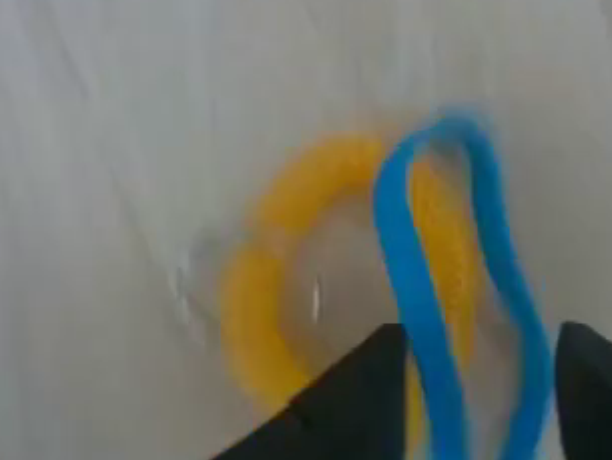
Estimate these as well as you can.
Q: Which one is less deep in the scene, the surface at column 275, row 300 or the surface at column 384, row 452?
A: the surface at column 384, row 452
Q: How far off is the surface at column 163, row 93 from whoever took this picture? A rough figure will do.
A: 5 inches
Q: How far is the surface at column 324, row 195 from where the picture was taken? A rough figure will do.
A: 5 inches
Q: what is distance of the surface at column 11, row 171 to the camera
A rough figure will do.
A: 5 inches
